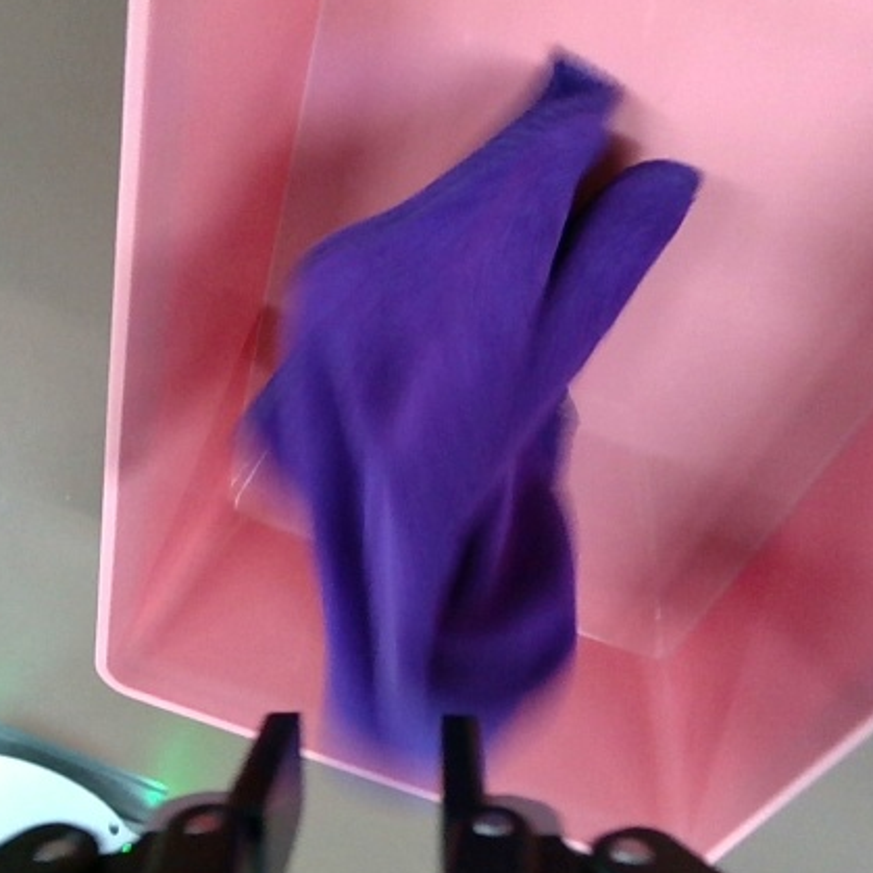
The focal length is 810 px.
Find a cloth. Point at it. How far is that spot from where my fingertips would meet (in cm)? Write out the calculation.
Where the fingertips would meet: pixel (375, 763), depth: about 16.4 cm
Cloth: pixel (444, 488), depth: about 20.3 cm
Ahead = object depth - fingertip depth = 20.3 - 16.4 = 3.9 cm
Right of the fingertips: about 1.5 cm
Down from the fingertips: about -5.5 cm
Distance = sqrt(ahead^2 + right^2 + down^2) = sqrt(3.9^2 + 1.5^2 + (-5.5)^2) = 6.9 cm
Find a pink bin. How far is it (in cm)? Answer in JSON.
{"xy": [799, 217], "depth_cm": 25.1}
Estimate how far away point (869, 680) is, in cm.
23.5
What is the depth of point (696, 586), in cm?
35.1
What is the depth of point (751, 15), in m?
0.221
